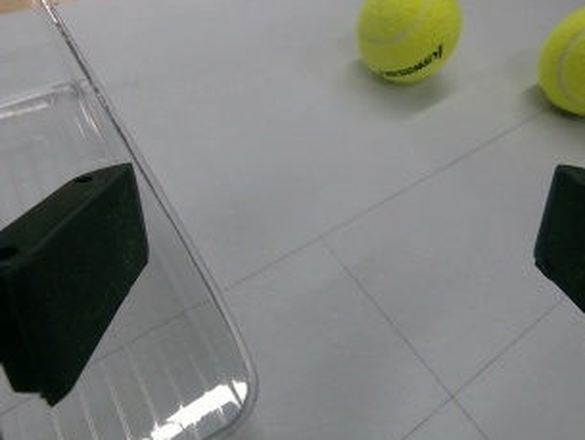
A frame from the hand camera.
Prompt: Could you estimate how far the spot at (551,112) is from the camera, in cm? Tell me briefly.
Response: The camera sees the spot at (551,112) at a depth of 27.1cm.

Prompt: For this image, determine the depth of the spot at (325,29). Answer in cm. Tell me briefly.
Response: From the lens, the spot at (325,29) is about 32.4cm away.

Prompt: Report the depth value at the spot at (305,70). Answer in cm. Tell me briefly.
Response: The spot at (305,70) is at a depth of 29.2cm.

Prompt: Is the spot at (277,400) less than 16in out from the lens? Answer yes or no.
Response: yes

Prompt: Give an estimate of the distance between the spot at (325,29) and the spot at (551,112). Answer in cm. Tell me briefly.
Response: A straight line from the spot at (325,29) to the spot at (551,112) would be 17.6cm long.

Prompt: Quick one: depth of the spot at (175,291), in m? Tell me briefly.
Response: The estimated depth of the spot at (175,291) from the camera is 0.189m.

